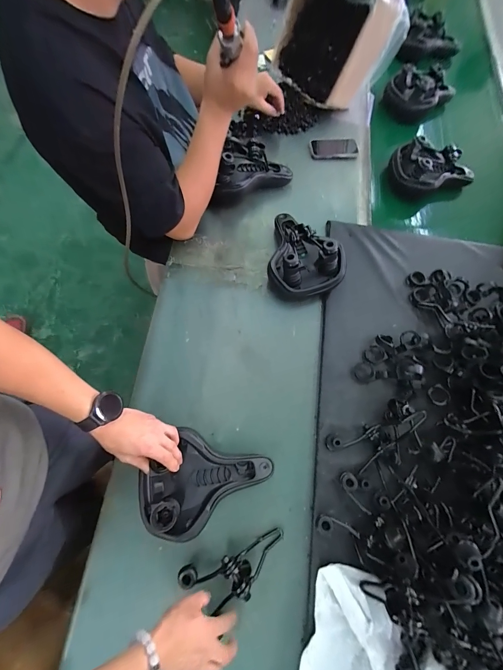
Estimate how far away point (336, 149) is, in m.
0.88
